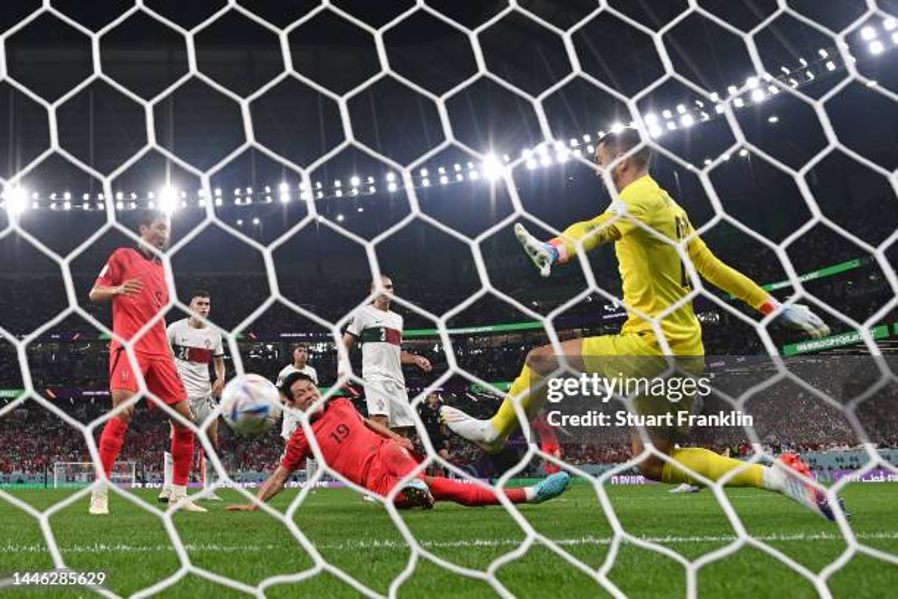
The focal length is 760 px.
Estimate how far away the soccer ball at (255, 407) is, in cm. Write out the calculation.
Endpoints: (220, 403), (282, 403)
Real size ≈ 21.8 cm
Size in the image = 282 - 220 = 62 px
Depth = focal length × real size / size in the image = 760 × 21.8 / 62 = 267.2 cm
